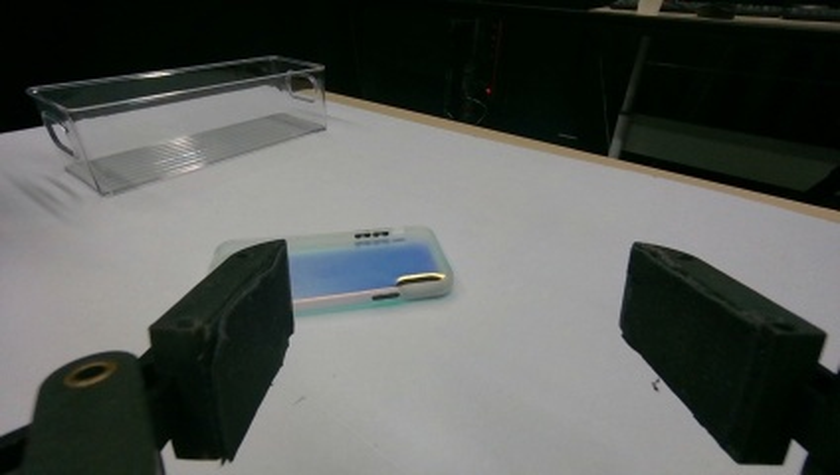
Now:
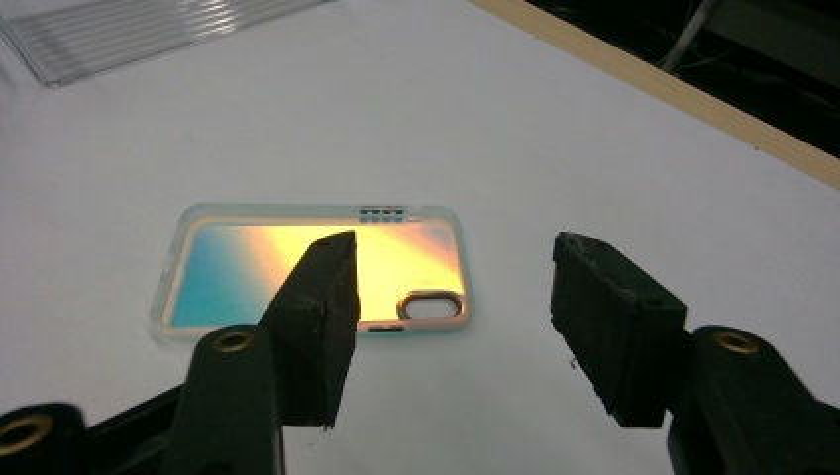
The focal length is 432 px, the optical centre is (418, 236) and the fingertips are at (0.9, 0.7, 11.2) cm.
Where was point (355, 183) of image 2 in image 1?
[350, 222]
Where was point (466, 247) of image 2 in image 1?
[444, 248]
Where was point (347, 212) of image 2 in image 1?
[345, 238]
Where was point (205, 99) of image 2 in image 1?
[225, 191]
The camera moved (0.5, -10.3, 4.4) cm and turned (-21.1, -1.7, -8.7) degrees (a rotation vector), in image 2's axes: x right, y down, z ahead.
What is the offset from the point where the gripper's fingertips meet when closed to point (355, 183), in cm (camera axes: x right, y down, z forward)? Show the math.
Same point in image 1: (350, 222)
Lens distortion: small
With the camera's turn undone = (350, 222) rotated by (21.1, 1.7, 8.7) degrees = (374, 44)
Parallax in y = 44 - 183 = -139 px
Pixels from centre = 44 - 236 = -192 px
Depth = (focal length × move down - pixels from centre × move ahead) / parallax = (432 × (-10.3) - (-192) × 4.4) / (-139) = (-4449.6 - (-844.8)) / (-139) = -3604.8 / (-139) = 25.9 cm
Right of the camera = (x - centre x) × depth / focal length = (355 - 418) × 25.9 / 432 = -3.8 cm
Down from the camera = (y - centre y) × depth / focal length = (183 - 236) × 25.9 / 432 = -3.2 cm
Offset = (right, down, depth) - fingertips = (-3.8, -3.2, 25.9) - (0.9, 0.7, 11.2) = (-4.7, -3.9, 14.7) cm
Is that point where the fingertips would close? no
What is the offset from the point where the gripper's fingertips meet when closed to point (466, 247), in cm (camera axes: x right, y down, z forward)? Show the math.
Same point in image 1: (444, 248)
Lens distortion: small
With the camera's turn undone = (444, 248) rotated by (21.1, 1.7, 8.7) degrees = (469, 89)
Parallax in y = 89 - 247 = -158 px
Pixels from centre = 89 - 236 = -147 px
Depth = (focal length × move down - pixels from centre × move ahead) / parallax = (432 × (-10.3) - (-147) × 4.4) / (-158) = (-4449.6 - (-646.8)) / (-158) = -3802.8 / (-158) = 24.1 cm
Right of the camera = (x - centre x) × depth / focal length = (466 - 418) × 24.1 / 432 = 2.7 cm
Down from the camera = (y - centre y) × depth / focal length = (247 - 236) × 24.1 / 432 = 0.6 cm
Offset = (right, down, depth) - fingertips = (2.7, 0.6, 24.1) - (0.9, 0.7, 11.2) = (1.8, -0.1, 12.9) cm
Is that point where the fingertips would close? no
